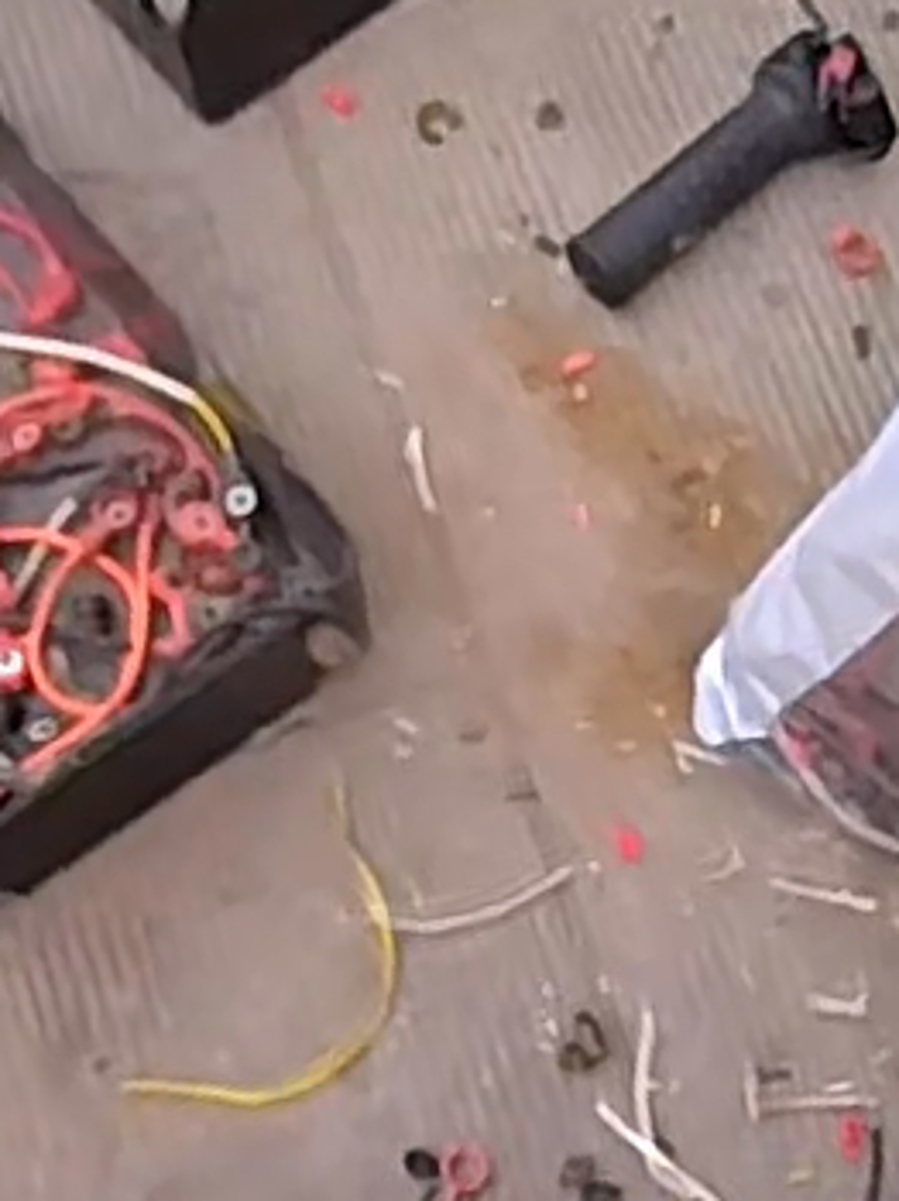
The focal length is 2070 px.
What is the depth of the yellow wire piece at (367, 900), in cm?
79.3
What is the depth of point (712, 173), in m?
0.824
